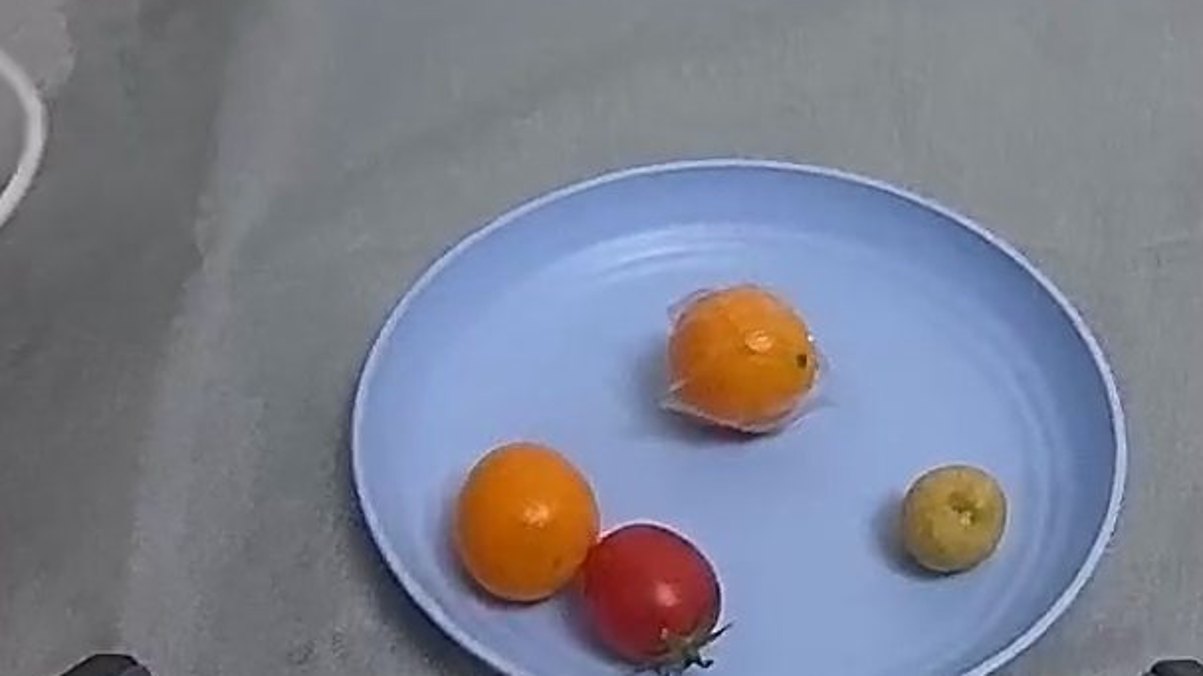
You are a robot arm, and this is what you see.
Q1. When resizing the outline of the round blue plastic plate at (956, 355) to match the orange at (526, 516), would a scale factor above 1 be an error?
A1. yes

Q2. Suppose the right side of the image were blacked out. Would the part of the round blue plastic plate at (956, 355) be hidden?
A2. yes

